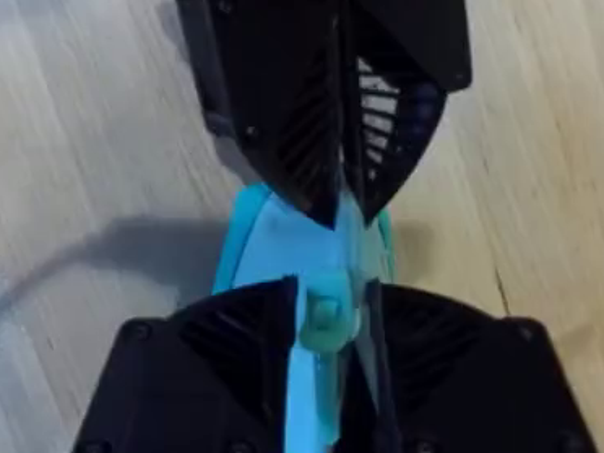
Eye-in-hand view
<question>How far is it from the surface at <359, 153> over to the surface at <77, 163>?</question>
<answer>Around 0.141 metres.</answer>
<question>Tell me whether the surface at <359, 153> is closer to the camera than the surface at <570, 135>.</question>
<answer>Yes.</answer>
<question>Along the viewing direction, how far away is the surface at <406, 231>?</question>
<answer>Around 0.305 metres.</answer>
